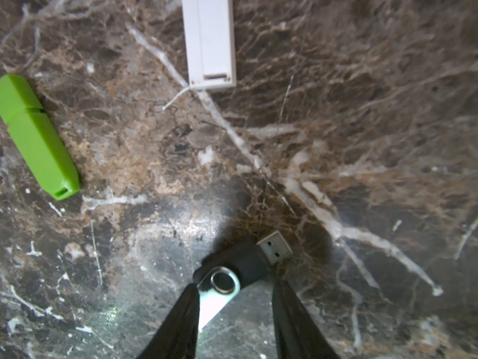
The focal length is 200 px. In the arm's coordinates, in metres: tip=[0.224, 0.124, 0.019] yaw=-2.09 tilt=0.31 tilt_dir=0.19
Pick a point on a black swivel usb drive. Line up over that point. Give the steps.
Black swivel usb drive: at (246, 264)
Going straight down, the gripper lands at: (238, 292)
Offset right in the picture ≈ 0.004 m
Offset up in the picture ≈ 0.014 m
Picture right, in the arm's axes = (cos(yaw), sin(yaw)) = (cos(-2.09), sin(-2.09)) = (-0.496, -0.868)
Picture up, in the arm's axes = (-sin(yaw), cos(yaw)) = (0.868, -0.496)
Move = offset right · picture right + offset up · picture up = 0.004 · (-0.496, -0.868) + 0.014 · (0.868, -0.496) = (0.010, -0.010) m
Goal = tip + move = (0.224, 0.124) + (0.010, -0.010) = (0.234, 0.114) m
Distance to move = √(0.010² + (-0.010)²) = 0.014 m
Lined up before the move (within 0.02 m)? 0.014 < 0.02, so yes
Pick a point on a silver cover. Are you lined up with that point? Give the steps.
Silver cover: at (215, 303)
Going straight down, the gripper lands at: (238, 292)
Offset right in the picture ≈ -0.011 m
Offset up in the picture ≈ -0.006 m
Picture right, in the arm's axes = (cos(yaw), sin(yaw)) = (cos(-2.09), sin(-2.09)) = (-0.496, -0.868)
Picture up, in the arm's axes = (-sin(yaw), cos(yaw)) = (0.868, -0.496)
Move = offset right · picture right + offset up · picture up = -0.011 · (-0.496, -0.868) + (-0.006) · (0.868, -0.496) = (0.000, 0.013) m
Goal = tip + move = (0.224, 0.124) + (0.000, 0.013) = (0.224, 0.137) m
Distance to move = √(0.000² + 0.013²) = 0.013 m
Lined up (within 0.02 m)? 0.013 < 0.02, so yes
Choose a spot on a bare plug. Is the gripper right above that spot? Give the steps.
Bare plug: at (274, 247)
Going straight down, the gripper lands at: (238, 292)
Offset right in the picture ≈ 0.016 m
Offset up in the picture ≈ 0.019 m
Picture right, in the arm's axes = (cos(yaw), sin(yaw)) = (cos(-2.09), sin(-2.09)) = (-0.496, -0.868)
Picture up, in the arm's axes = (-sin(yaw), cos(yaw)) = (0.868, -0.496)
Move = offset right · picture right + offset up · picture up = 0.016 · (-0.496, -0.868) + 0.019 · (0.868, -0.496) = (0.009, -0.023) m
Goal = tip + move = (0.224, 0.124) + (0.009, -0.023) = (0.233, 0.101) m
Distance to move = √(0.009² + (-0.023)²) = 0.025 m
Lined up (within 0.02 m)? 0.025 ≥ 0.02, so no
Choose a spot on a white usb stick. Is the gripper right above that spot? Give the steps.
White usb stick: at (210, 43)
Going straight down, the gripper lands at: (238, 292)
Offset right in the picture ≈ -0.012 m
Offset up in the picture ≈ 0.099 m
Picture right, in the arm's axes = (cos(yaw), sin(yaw)) = (cos(-2.09), sin(-2.09)) = (-0.496, -0.868)
Picture up, in the arm's axes = (-sin(yaw), cos(yaw)) = (0.868, -0.496)
Move = offset right · picture right + offset up · picture up = -0.012 · (-0.496, -0.868) + 0.099 · (0.868, -0.496) = (0.092, -0.039) m
Goal = tip + move = (0.224, 0.124) + (0.092, -0.039) = (0.316, 0.085) m
Distance to move = √(0.092² + (-0.039)²) = 0.100 m
Lined up (within 0.02 m)? 0.100 ≥ 0.02, so no
